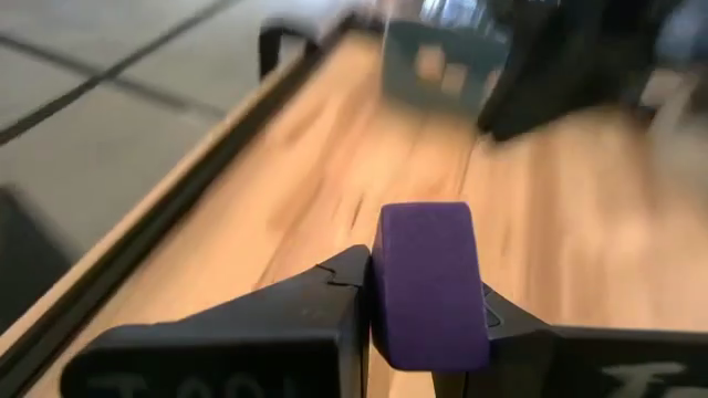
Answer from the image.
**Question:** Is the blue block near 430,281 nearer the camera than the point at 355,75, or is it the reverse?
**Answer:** blue block near 430,281

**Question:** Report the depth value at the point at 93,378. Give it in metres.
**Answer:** 0.037

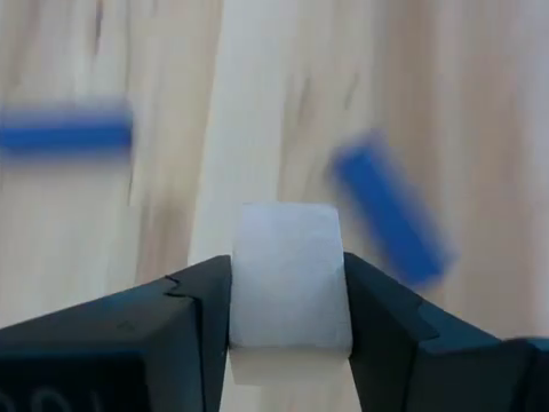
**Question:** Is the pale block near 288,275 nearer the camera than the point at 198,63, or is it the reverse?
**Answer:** pale block near 288,275

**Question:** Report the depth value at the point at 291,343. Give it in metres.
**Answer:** 0.086

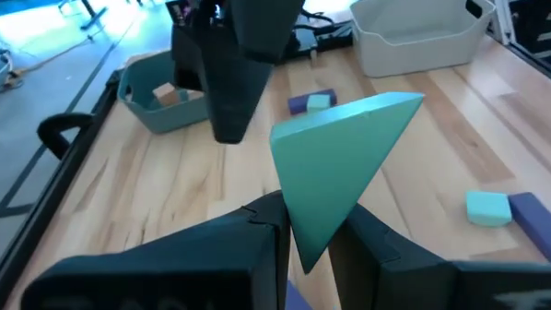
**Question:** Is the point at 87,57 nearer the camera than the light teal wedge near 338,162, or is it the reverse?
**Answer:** light teal wedge near 338,162

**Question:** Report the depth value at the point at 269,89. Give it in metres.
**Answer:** 0.532

